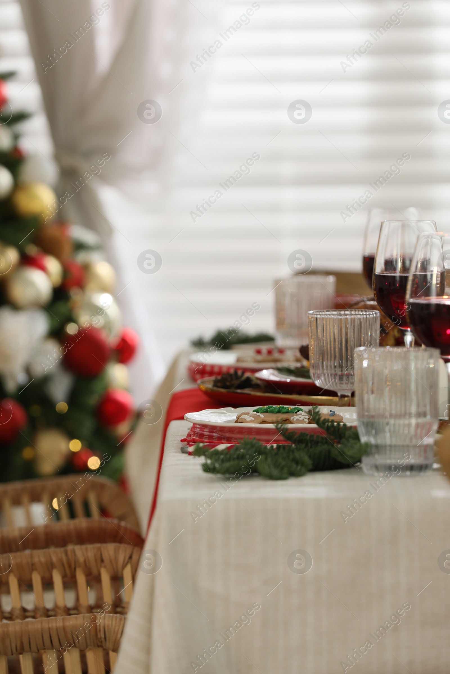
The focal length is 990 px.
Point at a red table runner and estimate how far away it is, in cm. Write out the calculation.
Pixel: (175, 414)
Endpoints: (147, 532), (195, 387)
Apparent size = sqrt((195 - 147)**2 + (532 - 387)**2) = 153 px
Real size ~ 22.4 cm
Distance = focal length * real size / apparent size = 990 * 22.4 / 153 = 144.9 cm
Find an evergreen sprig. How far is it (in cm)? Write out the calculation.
Pixel: (290, 454)
Endpoints: (202, 464), (366, 443)
Apparent size = sqrt((366 - 202)**2 + (464 - 443)**2) = 165 px
Real size ~ 17.6 cm
Distance = focal length * real size / apparent size = 990 * 17.6 / 165 = 105.6 cm
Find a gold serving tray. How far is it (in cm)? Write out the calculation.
Pixel: (267, 397)
Endpoints: (200, 389), (353, 403)
Apparent size = sqrt((353 - 200)**2 + (403 - 389)**2) = 154 px
Real size ~ 21.1 cm
Distance = focal length * real size / apparent size = 990 * 21.1 / 154 = 135.6 cm
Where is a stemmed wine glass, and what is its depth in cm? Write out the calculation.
Pixel: (397, 268)
Endpoints: (401, 220), (405, 345)
Apparent size = sqrt((405 - 401)**2 + (345 - 220)**2) = 125 px
Real size ~ 16.9 cm
Distance = focal length * real size / apparent size = 990 * 16.9 / 125 = 133.8 cm
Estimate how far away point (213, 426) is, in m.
1.163
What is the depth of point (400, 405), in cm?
101.9
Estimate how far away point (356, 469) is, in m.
1.067
